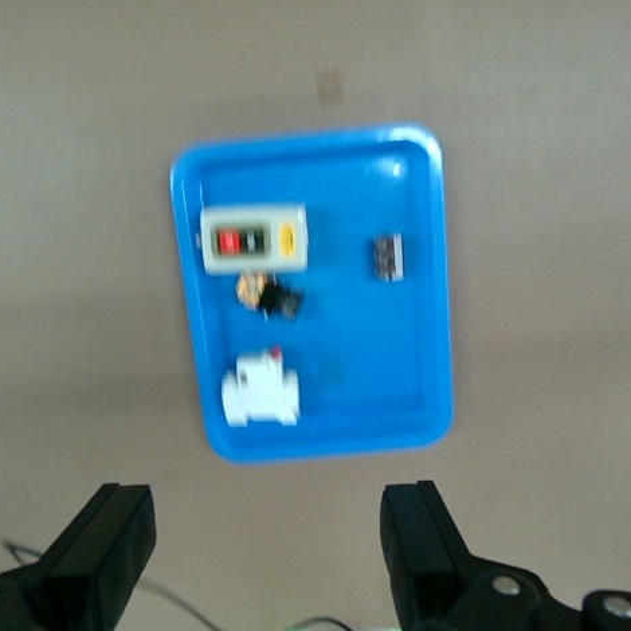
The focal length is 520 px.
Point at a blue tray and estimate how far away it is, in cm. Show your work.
Pixel: (367, 348)
Opposite edges: (302, 134), (333, 452)
Apparent size = √((333 − 302)² + (452 − 134)²) = 320 px
Real size ≈ 32.7 cm
Depth = focal length × real size ÷ apparent size = 520 × 32.7 ÷ 320 = 53.1 cm
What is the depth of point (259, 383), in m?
0.534
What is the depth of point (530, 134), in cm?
51.5
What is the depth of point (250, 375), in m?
0.532
